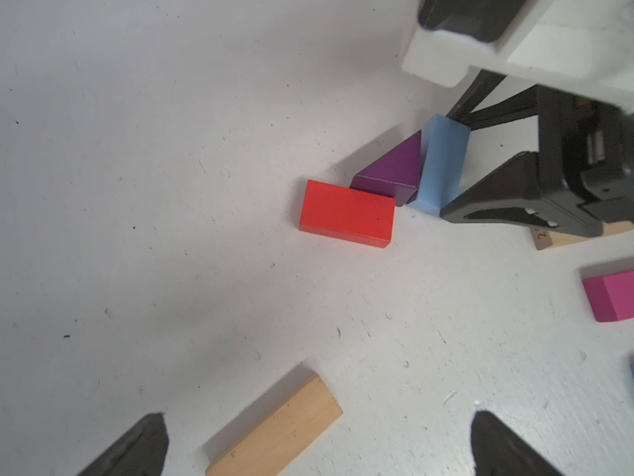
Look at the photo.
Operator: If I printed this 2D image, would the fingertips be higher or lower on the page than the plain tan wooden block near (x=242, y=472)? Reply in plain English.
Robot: The fingertips are higher in the 2D image.
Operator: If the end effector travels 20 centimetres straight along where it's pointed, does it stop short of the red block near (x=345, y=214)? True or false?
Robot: False
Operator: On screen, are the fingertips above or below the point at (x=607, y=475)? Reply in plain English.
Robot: The fingertips appear above the point at (x=607, y=475) in the photo.
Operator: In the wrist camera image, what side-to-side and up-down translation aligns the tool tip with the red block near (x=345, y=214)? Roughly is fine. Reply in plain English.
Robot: I'd say 3 centimetres to the right and 1 centimetre up.
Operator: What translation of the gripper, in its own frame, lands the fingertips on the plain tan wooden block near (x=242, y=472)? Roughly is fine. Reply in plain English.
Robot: The hand-frame displacement from the fingertips to the plain tan wooden block near (x=242, y=472) is 3 centimetres to the left, 9 centimetres down and 3 centimetres forward.
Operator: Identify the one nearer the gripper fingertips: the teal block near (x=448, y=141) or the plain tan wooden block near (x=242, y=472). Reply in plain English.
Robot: The plain tan wooden block, it's closer.
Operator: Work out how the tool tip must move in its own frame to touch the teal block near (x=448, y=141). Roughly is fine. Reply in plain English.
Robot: Measured from the fingertips in the gripper's frame, the teal block near (x=448, y=141) lies 11 centimetres to the right, 4 centimetres up and 16 centimetres forward.
